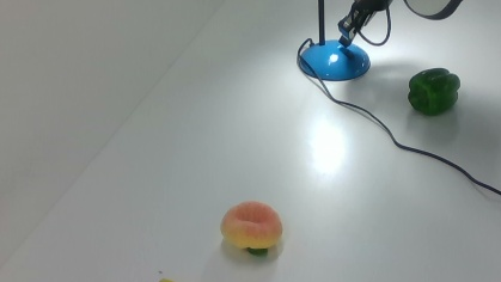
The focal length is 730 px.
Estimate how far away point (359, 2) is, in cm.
128.6
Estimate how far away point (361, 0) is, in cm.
127.9
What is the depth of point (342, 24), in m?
1.307
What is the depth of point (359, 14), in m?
1.299
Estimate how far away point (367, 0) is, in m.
1.273
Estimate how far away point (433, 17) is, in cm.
112.3
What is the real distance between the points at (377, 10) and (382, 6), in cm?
1.1
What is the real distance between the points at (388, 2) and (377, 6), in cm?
2.0
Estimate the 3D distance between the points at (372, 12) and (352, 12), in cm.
5.1
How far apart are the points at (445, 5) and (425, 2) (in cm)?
3.0
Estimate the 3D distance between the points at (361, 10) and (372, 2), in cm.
2.7
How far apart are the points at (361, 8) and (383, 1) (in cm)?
4.1
